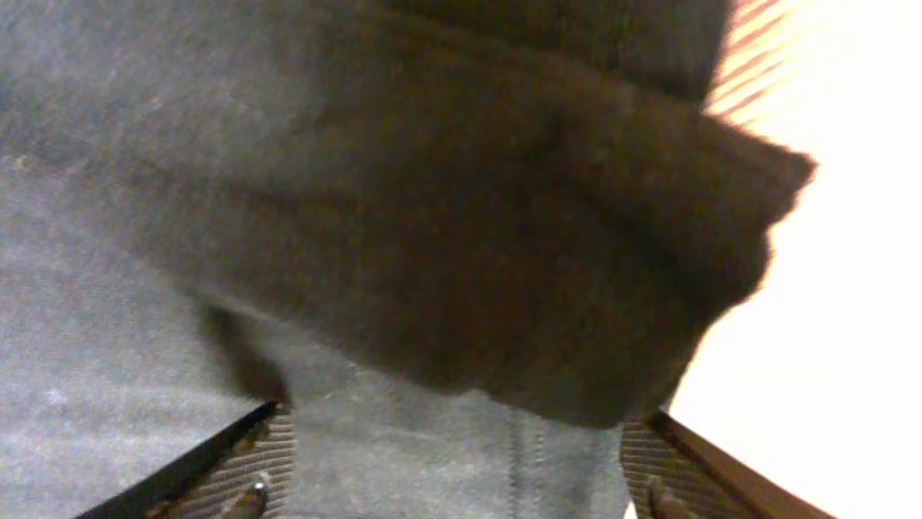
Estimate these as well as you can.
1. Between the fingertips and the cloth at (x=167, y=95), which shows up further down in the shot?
In the shot, the fingertips appear further down.
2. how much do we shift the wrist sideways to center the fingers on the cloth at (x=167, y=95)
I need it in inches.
Roughly 1.7 in left.
